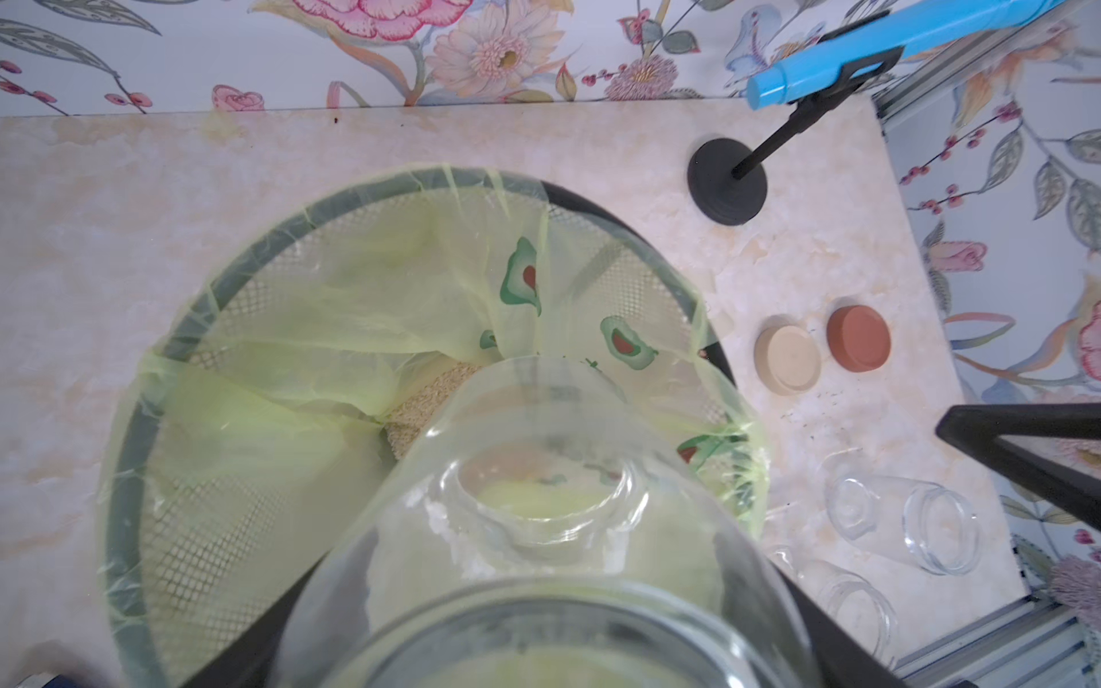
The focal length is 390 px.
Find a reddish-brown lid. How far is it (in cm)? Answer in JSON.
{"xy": [858, 335], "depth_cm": 50.1}
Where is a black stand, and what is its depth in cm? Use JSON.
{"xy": [728, 182], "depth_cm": 49.9}
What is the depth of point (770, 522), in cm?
45.8
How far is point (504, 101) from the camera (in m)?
0.46
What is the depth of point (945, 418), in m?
0.14
